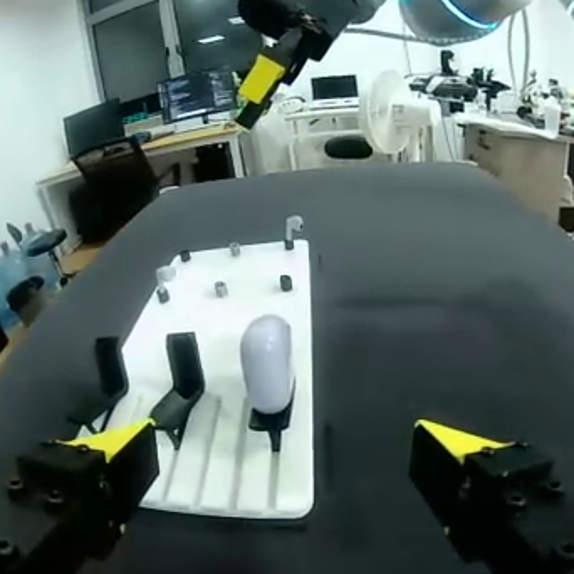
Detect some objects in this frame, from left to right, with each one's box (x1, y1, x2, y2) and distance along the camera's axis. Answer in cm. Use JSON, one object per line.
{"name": "wooden desk", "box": [37, 123, 247, 252], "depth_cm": 240.4}
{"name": "computer monitor", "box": [64, 99, 126, 158], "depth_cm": 232.1}
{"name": "black office chair", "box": [74, 139, 159, 243], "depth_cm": 177.5}
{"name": "computer monitor", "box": [158, 70, 237, 123], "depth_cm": 222.0}
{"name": "computer monitor", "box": [312, 76, 359, 101], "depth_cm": 225.8}
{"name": "white electric fan", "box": [359, 70, 440, 158], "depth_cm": 109.7}

